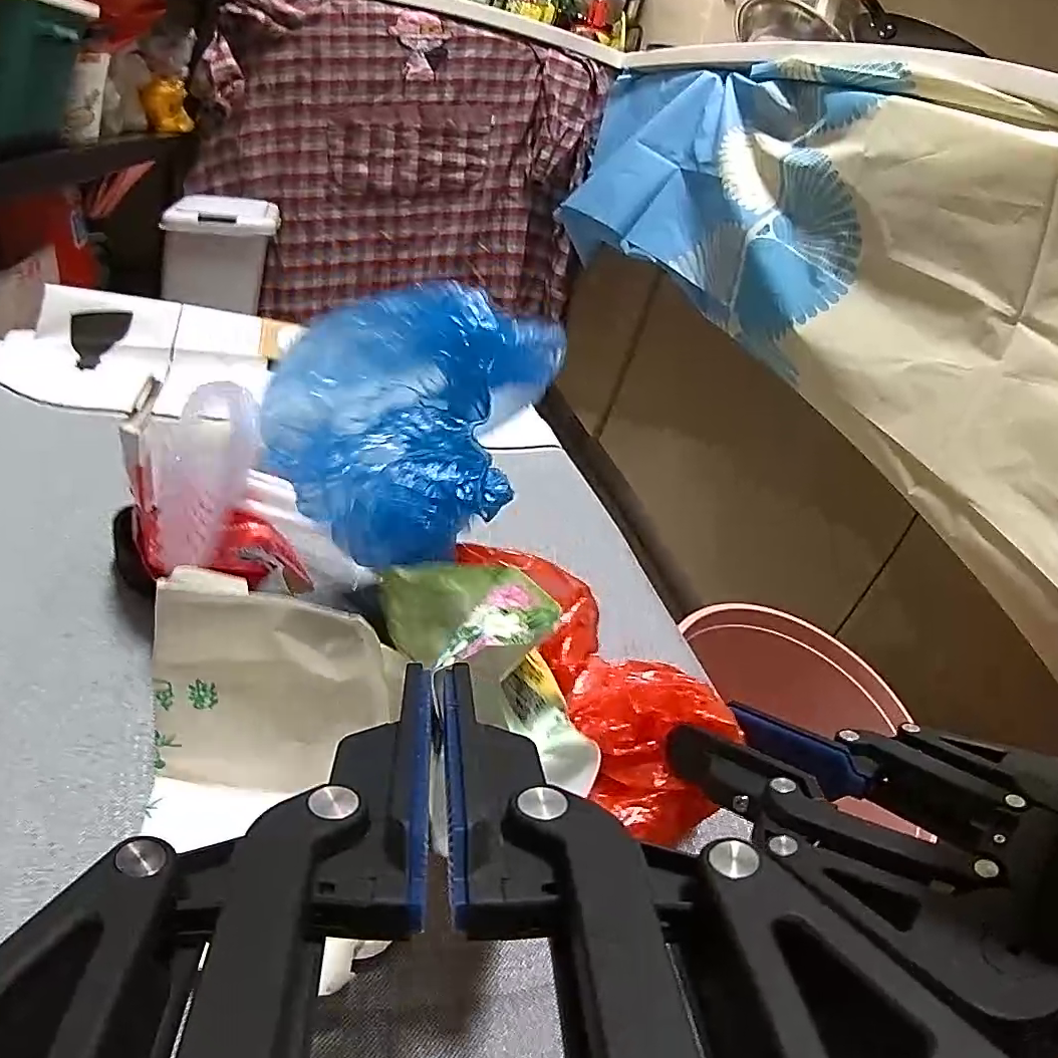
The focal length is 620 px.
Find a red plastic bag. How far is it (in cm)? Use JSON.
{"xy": [580, 640], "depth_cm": 21.2}
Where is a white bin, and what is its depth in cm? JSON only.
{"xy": [213, 264], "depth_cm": 89.9}
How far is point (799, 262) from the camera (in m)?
0.538
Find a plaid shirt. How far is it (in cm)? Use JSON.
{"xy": [414, 147], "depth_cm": 102.4}
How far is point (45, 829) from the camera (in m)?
0.155
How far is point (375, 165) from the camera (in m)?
1.035
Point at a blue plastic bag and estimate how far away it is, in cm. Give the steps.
Pixel: (374, 409)
Endpoints: (348, 553), (448, 282)
Size in pixels = √((448 - 348)² + (553 - 282)²) = 289 px
True size ≈ 9.5 cm
Distance from the camera = focal length × true size / size in pixels = 620 × 9.5 / 289 = 20.4 cm
